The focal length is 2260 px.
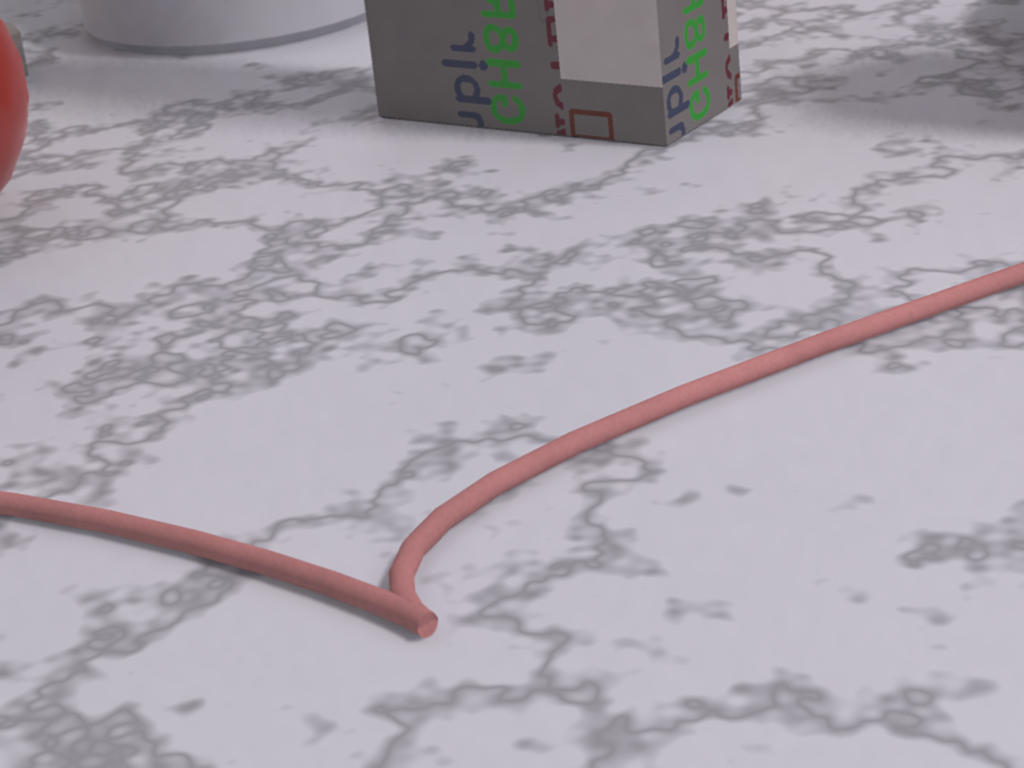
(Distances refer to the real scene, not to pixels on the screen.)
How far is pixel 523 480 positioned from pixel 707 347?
0.214 feet

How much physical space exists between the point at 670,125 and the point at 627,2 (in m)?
0.032

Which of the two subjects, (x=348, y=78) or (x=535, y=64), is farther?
(x=348, y=78)

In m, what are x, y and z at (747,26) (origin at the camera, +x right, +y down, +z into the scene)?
(0.068, -0.104, 0.656)

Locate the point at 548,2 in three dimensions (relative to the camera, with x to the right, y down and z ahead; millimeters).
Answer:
(9, -95, 562)

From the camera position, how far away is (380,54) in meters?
0.599

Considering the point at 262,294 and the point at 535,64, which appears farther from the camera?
the point at 535,64

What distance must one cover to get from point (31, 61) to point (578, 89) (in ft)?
0.702

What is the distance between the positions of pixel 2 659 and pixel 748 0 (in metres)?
0.392

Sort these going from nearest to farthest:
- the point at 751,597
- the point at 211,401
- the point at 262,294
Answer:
the point at 751,597 < the point at 211,401 < the point at 262,294

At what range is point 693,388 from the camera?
418 millimetres

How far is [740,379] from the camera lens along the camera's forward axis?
423 millimetres

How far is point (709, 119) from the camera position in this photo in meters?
0.577

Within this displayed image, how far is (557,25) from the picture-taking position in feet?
1.849

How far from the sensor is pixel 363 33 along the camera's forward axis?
692 millimetres

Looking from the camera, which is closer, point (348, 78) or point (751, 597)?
point (751, 597)

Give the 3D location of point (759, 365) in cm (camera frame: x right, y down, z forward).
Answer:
(4.7, -0.3, 42.5)

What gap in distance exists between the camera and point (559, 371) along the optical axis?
1.445ft

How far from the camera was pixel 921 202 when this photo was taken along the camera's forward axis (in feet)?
1.663

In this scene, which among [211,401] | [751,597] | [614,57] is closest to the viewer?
[751,597]

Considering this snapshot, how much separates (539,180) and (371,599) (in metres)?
0.210

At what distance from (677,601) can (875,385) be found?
8.5 centimetres

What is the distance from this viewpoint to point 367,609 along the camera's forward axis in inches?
14.10
